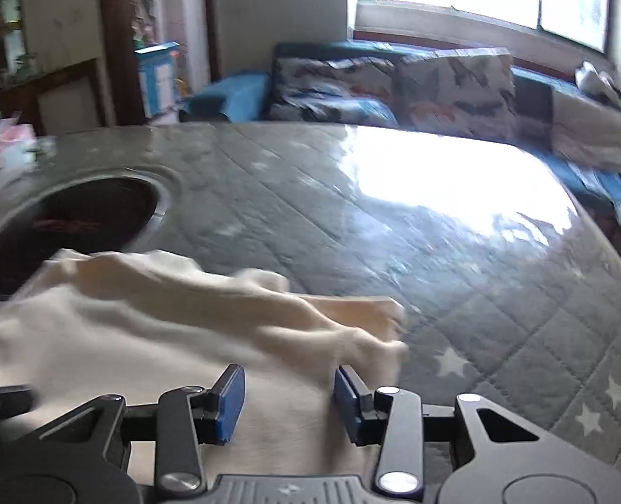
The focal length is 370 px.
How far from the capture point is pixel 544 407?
0.550 ft

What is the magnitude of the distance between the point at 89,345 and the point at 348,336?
5.87 inches

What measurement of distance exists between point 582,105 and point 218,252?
6.835 ft

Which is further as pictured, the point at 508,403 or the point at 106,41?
the point at 106,41

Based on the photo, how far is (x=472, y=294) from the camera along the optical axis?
24.8 cm

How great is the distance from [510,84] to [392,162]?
1.610m

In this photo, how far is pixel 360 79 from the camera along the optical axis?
1681mm

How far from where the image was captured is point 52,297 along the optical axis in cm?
21.0

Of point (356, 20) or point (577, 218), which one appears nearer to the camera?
point (577, 218)

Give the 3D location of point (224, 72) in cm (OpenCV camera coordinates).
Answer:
(-48.7, -106.4, 196.0)

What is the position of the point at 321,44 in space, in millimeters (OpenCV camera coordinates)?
(68, -1095, 1736)

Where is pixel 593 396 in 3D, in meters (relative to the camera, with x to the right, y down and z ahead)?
(0.179, 0.084, 0.168)

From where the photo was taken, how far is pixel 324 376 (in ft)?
0.519

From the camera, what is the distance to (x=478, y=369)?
0.634 ft

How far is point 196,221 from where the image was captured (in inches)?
12.90

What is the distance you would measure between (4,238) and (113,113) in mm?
2384

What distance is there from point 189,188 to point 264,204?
0.320 ft

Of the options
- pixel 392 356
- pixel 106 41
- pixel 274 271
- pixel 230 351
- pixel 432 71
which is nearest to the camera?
pixel 392 356

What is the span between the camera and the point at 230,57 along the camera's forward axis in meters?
1.905

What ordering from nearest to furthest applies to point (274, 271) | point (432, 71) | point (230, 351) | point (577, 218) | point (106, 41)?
point (230, 351) → point (274, 271) → point (577, 218) → point (432, 71) → point (106, 41)

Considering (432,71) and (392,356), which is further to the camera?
(432,71)

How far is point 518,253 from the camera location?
291 mm

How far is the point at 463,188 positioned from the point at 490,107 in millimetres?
1547
